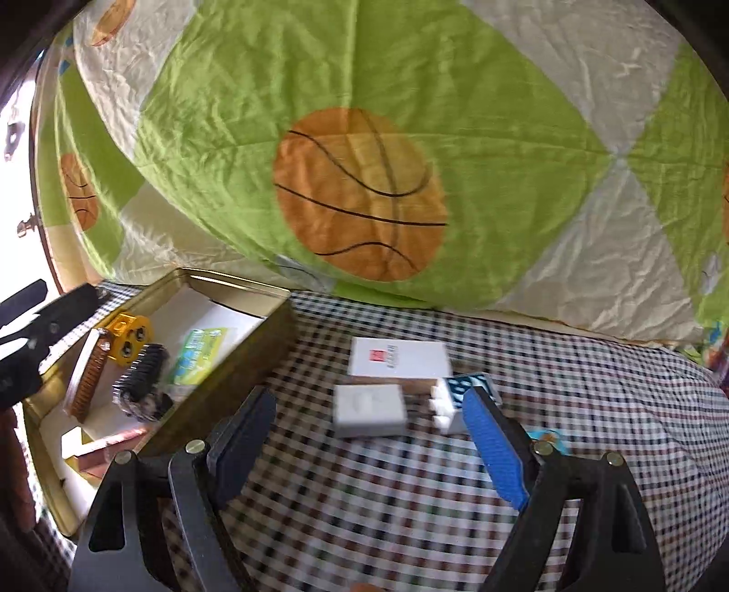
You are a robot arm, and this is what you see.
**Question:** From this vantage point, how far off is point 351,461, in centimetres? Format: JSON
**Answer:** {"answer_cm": 16.8}

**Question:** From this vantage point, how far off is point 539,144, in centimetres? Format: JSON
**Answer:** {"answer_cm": 16.4}

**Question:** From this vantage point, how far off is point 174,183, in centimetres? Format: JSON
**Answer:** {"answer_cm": 23.9}

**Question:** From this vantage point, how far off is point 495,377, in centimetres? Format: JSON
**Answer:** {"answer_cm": 22.6}

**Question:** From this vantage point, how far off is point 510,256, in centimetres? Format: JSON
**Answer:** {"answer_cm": 22.3}

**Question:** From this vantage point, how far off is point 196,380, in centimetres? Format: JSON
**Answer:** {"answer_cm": 17.8}

